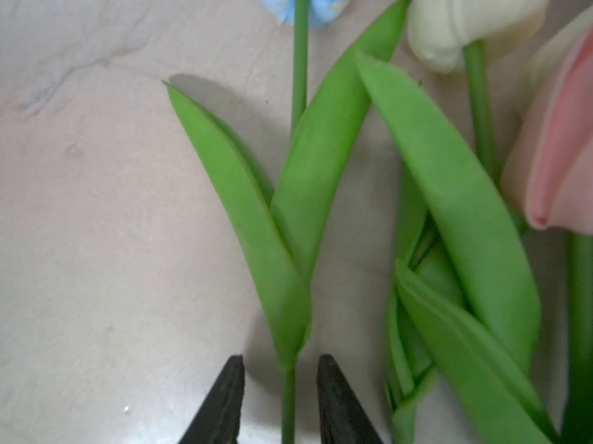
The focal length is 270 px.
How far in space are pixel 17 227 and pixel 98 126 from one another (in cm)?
5.6

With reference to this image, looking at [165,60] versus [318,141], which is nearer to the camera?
[318,141]

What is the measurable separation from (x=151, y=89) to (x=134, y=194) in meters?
0.043

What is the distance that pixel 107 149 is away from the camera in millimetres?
111

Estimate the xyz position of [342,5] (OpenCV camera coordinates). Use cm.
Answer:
(1.6, -7.0, 9.4)

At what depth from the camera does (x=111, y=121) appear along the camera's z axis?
0.366ft

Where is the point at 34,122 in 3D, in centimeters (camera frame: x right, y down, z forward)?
(-11.9, -4.2, 11.4)

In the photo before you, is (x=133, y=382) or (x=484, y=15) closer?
(x=484, y=15)

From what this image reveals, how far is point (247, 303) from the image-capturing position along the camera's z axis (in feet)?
0.338

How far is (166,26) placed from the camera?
0.113m

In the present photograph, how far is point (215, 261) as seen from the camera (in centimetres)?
10.5

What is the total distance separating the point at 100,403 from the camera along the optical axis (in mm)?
104

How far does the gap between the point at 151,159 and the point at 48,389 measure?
10.0 centimetres

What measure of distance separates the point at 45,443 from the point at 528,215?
7.38 inches

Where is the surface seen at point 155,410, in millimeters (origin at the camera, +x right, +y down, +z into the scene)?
(-56, 70, 102)

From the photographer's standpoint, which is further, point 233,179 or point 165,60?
point 165,60

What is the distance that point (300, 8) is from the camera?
9.0 centimetres

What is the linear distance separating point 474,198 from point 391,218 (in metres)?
0.032

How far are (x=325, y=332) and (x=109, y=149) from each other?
0.114 m

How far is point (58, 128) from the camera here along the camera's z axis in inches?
4.45

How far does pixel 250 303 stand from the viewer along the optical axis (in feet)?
0.338
